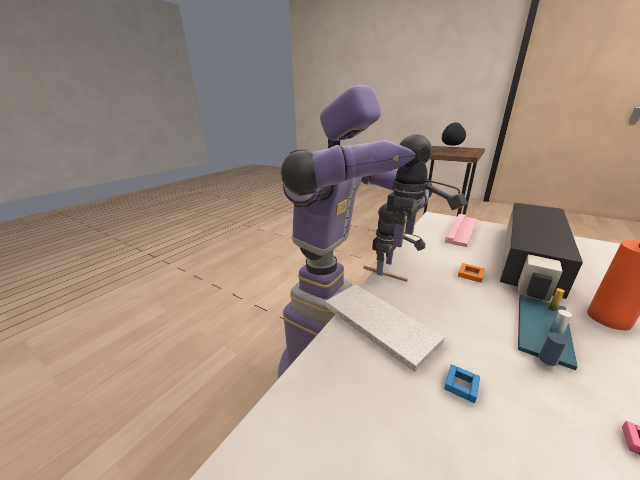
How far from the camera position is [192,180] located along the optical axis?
5.45 metres

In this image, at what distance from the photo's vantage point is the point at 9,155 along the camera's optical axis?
4.32 m

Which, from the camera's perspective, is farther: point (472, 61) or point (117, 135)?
point (117, 135)

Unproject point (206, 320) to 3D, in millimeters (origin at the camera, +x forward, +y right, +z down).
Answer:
(1831, -751, 533)

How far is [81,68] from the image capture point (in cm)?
478.9

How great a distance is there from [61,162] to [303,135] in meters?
4.28

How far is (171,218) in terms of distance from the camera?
3568 mm

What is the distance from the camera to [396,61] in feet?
12.92

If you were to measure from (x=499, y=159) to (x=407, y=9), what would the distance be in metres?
2.32

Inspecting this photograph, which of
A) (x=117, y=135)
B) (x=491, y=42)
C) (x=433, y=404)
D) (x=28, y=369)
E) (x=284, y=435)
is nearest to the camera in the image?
(x=284, y=435)

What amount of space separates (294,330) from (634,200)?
4204mm

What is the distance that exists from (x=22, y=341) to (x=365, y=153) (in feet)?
7.83

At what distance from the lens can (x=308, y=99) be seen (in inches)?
193.47

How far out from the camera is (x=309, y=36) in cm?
448.7

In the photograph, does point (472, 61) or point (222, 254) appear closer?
point (222, 254)

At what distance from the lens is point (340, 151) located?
486 millimetres

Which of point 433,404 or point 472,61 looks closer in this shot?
point 433,404

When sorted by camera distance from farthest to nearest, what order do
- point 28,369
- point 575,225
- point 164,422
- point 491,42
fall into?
1. point 491,42
2. point 575,225
3. point 28,369
4. point 164,422

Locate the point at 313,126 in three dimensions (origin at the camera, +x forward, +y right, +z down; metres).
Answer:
(5.061, -0.119, -2.076)

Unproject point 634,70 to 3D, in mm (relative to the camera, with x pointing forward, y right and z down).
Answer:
(2755, 3131, -1688)

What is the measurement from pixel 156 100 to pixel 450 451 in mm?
7348

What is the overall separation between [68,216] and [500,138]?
5775 millimetres

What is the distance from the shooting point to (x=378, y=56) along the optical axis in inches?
159.13
